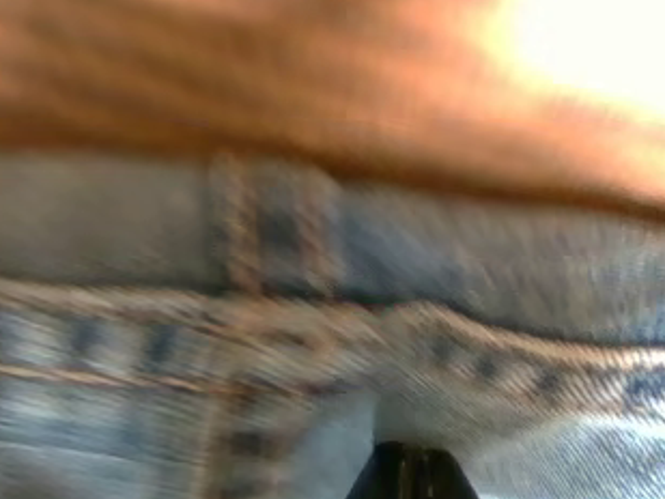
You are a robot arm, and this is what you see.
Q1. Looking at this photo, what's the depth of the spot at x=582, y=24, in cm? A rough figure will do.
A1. 8 centimetres

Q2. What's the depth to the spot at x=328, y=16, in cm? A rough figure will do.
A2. 8 centimetres

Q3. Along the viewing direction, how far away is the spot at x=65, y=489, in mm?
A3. 122 millimetres

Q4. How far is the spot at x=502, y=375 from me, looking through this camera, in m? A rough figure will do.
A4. 0.10 metres

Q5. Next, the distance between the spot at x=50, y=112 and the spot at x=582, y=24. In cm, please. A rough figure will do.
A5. 7 centimetres

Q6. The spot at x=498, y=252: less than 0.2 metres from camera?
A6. yes

